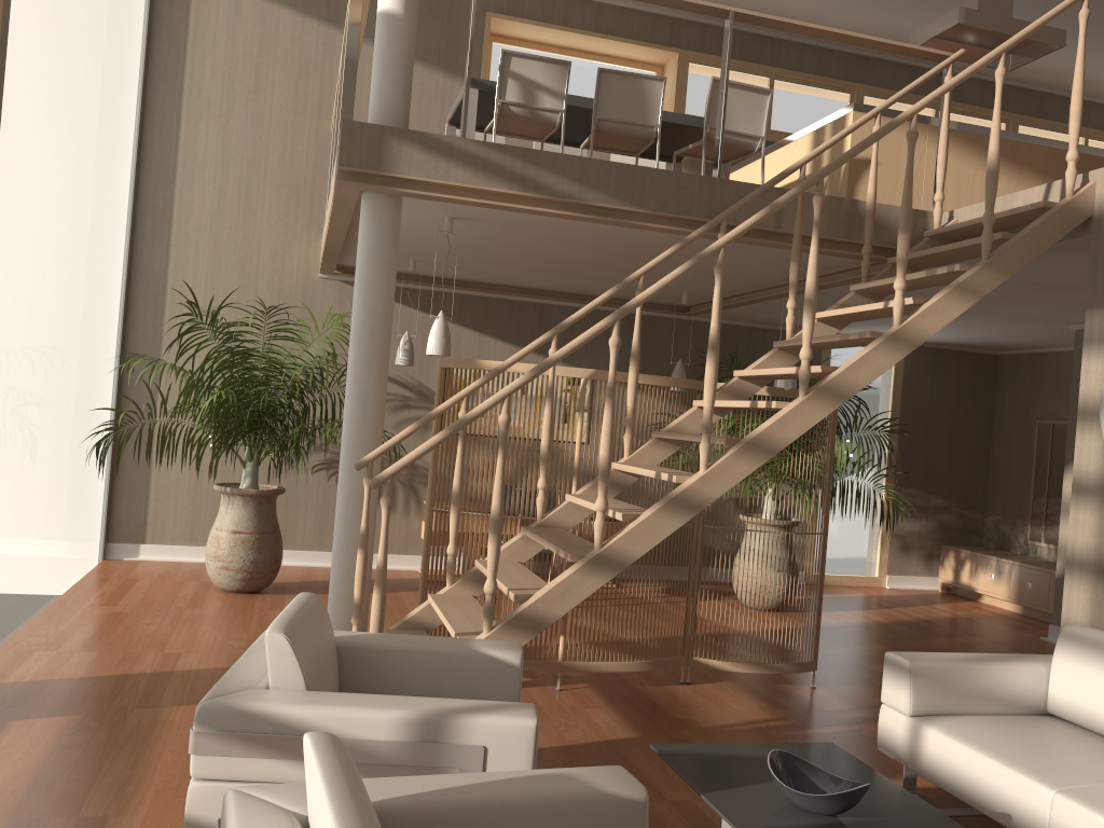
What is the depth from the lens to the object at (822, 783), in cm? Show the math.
Edges: (766, 758), (863, 796)
Real span across the line of sight ~ 30.4 cm
Apparent span = sqrt((863 - 766)**2 + (796 - 758)**2) = 104 px
Focal length ~ 960 px
Distance from the camera = focal length * real span / apparent span = 960 * 30.4 / 104 = 280.6 cm
